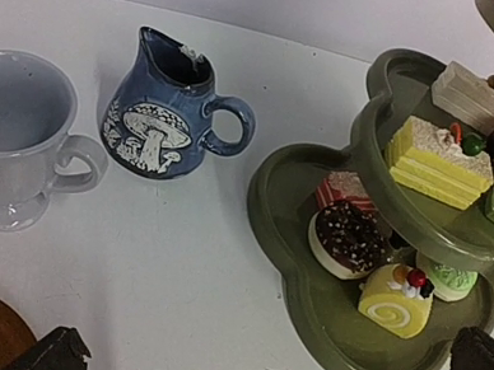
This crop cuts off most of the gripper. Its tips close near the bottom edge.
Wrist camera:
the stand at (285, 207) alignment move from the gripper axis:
right 13 mm, then down 129 mm
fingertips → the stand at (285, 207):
282 mm
